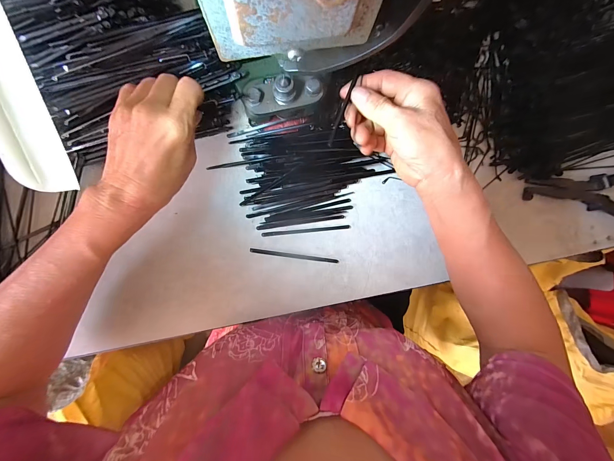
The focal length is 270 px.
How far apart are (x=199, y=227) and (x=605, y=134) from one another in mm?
497

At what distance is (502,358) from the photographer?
257 mm

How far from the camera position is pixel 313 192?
0.308 meters

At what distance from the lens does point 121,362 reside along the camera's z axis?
77.0 centimetres

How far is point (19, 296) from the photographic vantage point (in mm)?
199

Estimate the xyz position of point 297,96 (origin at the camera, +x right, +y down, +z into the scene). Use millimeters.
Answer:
(-10, -136, 276)

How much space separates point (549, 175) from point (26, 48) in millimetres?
565

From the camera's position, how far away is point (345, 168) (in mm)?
309

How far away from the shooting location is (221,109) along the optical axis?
0.296m

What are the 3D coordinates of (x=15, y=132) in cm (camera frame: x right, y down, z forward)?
(-9.4, -3.2, 8.7)

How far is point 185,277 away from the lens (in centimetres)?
30.2

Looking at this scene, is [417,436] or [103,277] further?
[103,277]

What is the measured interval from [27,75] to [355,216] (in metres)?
0.272

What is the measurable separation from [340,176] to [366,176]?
33 mm

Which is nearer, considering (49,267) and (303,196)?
(49,267)

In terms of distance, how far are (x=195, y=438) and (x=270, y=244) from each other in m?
0.181

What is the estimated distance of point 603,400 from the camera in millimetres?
606

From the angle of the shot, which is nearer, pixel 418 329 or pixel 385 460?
pixel 385 460

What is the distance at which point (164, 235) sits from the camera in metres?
0.299

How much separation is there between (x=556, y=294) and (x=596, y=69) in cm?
40.1

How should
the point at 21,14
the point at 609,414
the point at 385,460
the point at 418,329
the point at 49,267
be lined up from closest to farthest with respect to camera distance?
the point at 385,460 → the point at 49,267 → the point at 21,14 → the point at 609,414 → the point at 418,329

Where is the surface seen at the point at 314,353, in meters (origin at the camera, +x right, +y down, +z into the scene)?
(0.006, 0.107, 0.237)

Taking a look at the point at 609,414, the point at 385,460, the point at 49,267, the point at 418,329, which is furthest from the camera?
the point at 418,329
